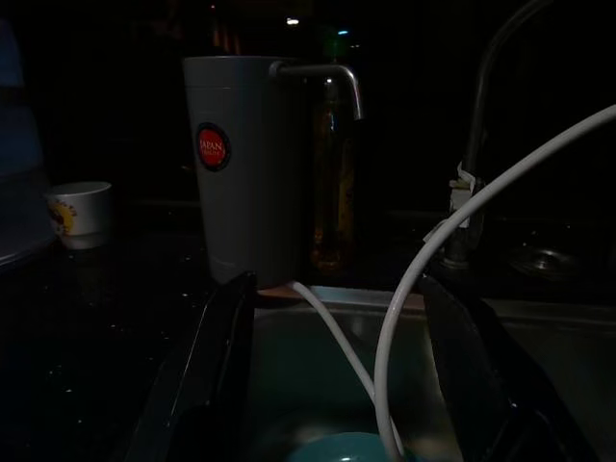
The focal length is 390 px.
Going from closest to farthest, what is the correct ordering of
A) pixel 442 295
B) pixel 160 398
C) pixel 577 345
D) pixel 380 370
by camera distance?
1. pixel 160 398
2. pixel 442 295
3. pixel 380 370
4. pixel 577 345

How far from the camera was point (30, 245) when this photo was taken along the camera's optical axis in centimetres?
49.0

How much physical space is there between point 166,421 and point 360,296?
1.269ft

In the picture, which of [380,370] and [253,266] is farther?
[253,266]

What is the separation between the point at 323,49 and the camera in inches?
16.71

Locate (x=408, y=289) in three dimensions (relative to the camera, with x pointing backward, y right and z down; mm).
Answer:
(-316, 83, 53)

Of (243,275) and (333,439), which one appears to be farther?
(333,439)

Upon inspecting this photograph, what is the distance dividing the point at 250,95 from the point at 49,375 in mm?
282

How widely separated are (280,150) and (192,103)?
98 millimetres

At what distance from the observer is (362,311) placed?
0.43 m

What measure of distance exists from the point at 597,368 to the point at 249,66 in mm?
442

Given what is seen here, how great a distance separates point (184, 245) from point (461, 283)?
0.36 metres

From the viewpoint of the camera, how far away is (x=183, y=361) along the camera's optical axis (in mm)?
72

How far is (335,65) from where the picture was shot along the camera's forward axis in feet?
1.02

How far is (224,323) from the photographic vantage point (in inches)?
3.18

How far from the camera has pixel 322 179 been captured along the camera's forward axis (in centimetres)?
43.4

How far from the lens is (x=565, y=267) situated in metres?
0.45

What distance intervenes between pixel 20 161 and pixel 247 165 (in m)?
0.32

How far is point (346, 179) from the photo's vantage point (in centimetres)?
44.3

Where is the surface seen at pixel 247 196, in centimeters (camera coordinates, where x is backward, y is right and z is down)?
(-38.9, -5.9, -2.8)

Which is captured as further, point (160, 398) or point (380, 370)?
point (380, 370)

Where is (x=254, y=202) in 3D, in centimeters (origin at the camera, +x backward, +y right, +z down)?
(-39.3, -5.3, -2.2)

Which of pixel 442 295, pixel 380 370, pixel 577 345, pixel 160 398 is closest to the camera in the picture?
pixel 160 398
